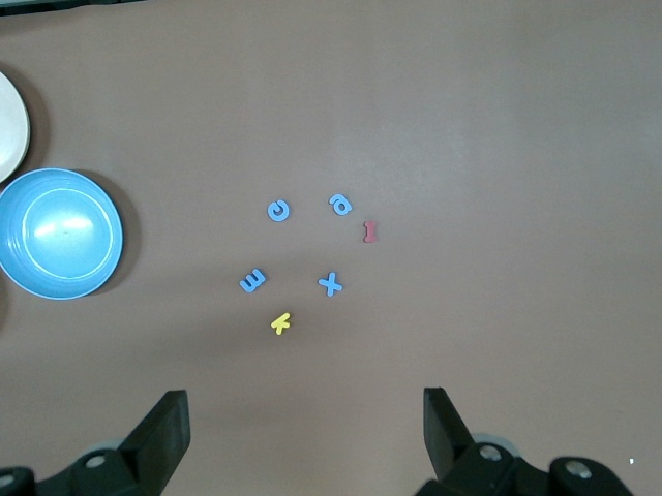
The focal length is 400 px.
true distance the spot at pixel (264,121) to the spot at pixel (299,376) = 40.2 centimeters.
true distance the spot at pixel (619,261) to the spot at pixel (642,243) = 4.6 centimeters.
true distance the spot at pixel (211,300) to the spot at pixel (343,330) = 21.4 centimeters.
range to the spot at pixel (352,412) = 64.8 centimeters.
estimated depth of the spot at pixel (642,243) = 61.8 centimeters.
range to the spot at pixel (619,261) = 62.1 centimeters.
